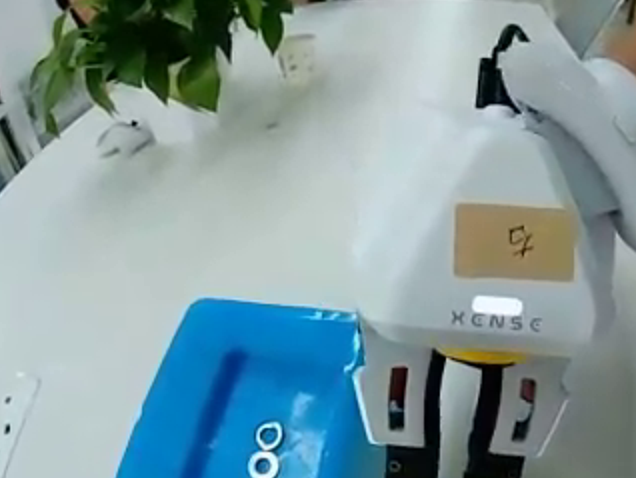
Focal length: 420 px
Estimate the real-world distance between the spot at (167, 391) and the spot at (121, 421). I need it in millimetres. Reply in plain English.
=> They're about 86 mm apart.
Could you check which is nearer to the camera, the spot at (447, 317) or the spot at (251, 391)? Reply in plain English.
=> The spot at (447, 317), by the look of it.
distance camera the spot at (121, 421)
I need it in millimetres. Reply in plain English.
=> 274 mm.
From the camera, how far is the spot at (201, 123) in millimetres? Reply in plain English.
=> The camera is 594 mm from the spot at (201, 123).
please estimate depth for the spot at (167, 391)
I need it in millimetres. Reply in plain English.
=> 231 mm, roughly.
